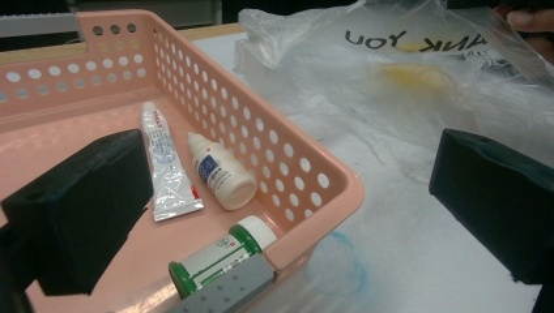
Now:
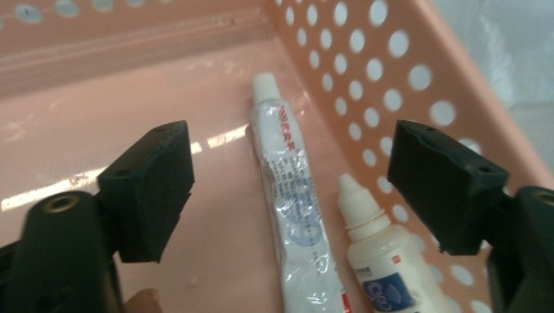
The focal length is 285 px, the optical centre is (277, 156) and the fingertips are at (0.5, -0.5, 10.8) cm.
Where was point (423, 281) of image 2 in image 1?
[224, 155]
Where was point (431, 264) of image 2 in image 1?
[229, 148]
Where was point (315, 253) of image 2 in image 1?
[171, 165]
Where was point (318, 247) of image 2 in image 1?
[173, 163]
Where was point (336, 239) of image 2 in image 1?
[186, 159]
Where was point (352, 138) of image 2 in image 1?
[196, 120]
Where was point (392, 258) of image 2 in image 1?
[206, 149]
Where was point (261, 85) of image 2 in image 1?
[145, 106]
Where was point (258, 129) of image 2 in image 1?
[141, 123]
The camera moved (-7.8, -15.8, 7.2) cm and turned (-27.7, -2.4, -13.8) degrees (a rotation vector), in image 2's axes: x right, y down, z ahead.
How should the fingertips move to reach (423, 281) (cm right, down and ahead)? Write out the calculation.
Match in image 1: (224, 155)
Lens distortion: small
Corrected for the turn = (224, 155) rotated by (27.7, 2.4, 13.8) degrees = (250, -7)
Disparity in y = -7 - 281 = -288 px
Pixels from centre = -7 - 156 = -163 px
Depth = (focal length * move down - pixels from centre * move ahead) / disparity = (285 * (-15.8) - (-163) * 7.2) / (-288) = (-4503 - (-1173.6)) / (-288) = -3329.4 / (-288) = 11.6 cm
Right of the camera = (x - centre x) * depth / focal length = (423 - 277) * 11.6 / 285 = 5.9 cm
Down from the camera = (y - centre y) * depth / focal length = (281 - 156) * 11.6 / 285 = 5.1 cm
From the fingertips = (right, down, depth) - fingertips = (5.9, 5.1, 11.6) - (0.5, -0.5, 10.8) = (5.4, 5.6, 0.8) cm
Would closing now pinch that exact spot? no
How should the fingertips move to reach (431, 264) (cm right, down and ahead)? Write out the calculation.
Match in image 1: (229, 148)
Lens distortion: small
Corrected for the turn = (229, 148) rotated by (27.7, 2.4, 13.8) degrees = (257, -14)
Disparity in y = -14 - 264 = -278 px
Pixels from centre = -14 - 156 = -170 px
Depth = (focal length * move down - pixels from centre * move ahead) / disparity = (285 * (-15.8) - (-170) * 7.2) / (-278) = (-4503 - (-1224)) / (-278) = -3279 / (-278) = 11.8 cm
Right of the camera = (x - centre x) * depth / focal length = (431 - 277) * 11.8 / 285 = 6.4 cm
Down from the camera = (y - centre y) * depth / focal length = (264 - 156) * 11.8 / 285 = 4.5 cm
From the fingertips = (right, down, depth) - fingertips = (6.4, 4.5, 11.8) - (0.5, -0.5, 10.8) = (5.9, 5.0, 1.0) cm
Would closing now pinch that exact spot? no
